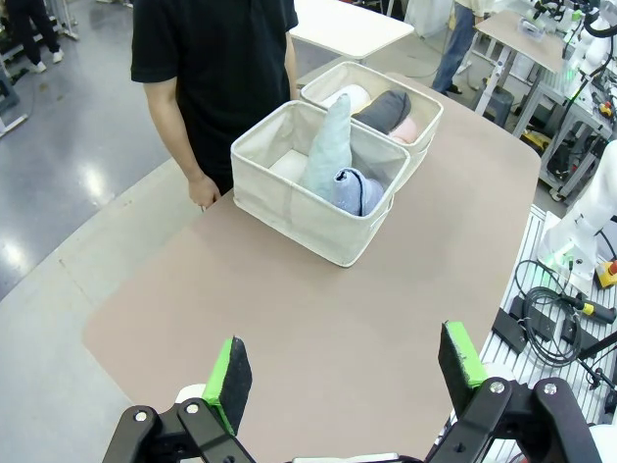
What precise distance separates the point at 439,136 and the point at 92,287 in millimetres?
1561

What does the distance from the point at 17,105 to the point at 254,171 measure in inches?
123.93

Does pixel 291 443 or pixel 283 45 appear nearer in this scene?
pixel 291 443

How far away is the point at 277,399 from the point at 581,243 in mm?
912

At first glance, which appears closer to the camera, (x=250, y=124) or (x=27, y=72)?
(x=250, y=124)

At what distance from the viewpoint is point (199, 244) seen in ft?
2.13

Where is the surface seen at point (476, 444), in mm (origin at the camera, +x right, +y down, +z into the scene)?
(41, 51, 68)

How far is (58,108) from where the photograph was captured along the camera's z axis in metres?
2.22

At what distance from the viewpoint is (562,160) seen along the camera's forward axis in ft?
7.04

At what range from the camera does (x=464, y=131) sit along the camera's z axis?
954 millimetres

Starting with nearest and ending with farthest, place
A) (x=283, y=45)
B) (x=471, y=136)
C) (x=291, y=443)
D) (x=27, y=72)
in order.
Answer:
1. (x=291, y=443)
2. (x=283, y=45)
3. (x=471, y=136)
4. (x=27, y=72)

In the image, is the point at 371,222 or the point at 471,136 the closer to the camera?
the point at 371,222

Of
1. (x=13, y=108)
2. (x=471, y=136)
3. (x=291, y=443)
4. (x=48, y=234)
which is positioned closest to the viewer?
(x=291, y=443)

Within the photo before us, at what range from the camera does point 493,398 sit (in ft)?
0.27

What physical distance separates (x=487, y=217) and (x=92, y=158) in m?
2.18

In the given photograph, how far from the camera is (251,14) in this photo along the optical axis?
64.2cm

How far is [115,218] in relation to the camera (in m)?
1.68

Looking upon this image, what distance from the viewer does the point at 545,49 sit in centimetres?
182.3

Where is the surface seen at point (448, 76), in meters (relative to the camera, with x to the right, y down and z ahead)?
(1.052, -1.175, 2.366)

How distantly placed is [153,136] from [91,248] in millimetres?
881

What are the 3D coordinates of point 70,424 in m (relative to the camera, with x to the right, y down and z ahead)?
(-0.984, 0.788, 1.069)

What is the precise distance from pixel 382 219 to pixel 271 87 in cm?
42.0

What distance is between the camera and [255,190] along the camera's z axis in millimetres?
638
